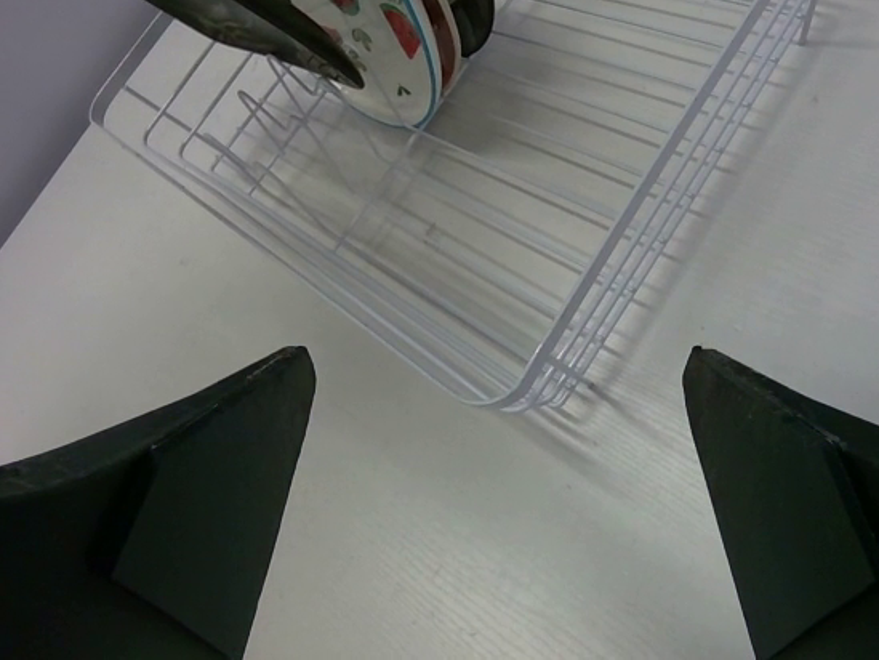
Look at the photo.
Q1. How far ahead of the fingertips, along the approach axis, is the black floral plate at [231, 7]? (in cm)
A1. Around 21.7 centimeters forward.

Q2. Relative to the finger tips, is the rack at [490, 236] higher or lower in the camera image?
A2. The rack at [490, 236] is higher in the camera image.

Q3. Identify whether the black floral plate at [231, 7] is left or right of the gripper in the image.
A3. I'm going with left.

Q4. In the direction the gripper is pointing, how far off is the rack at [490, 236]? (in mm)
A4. Roughly 198 millimeters.

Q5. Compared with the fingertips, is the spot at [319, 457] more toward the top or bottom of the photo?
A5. The spot at [319, 457] is nearer the bottom of the photo than the fingertips.

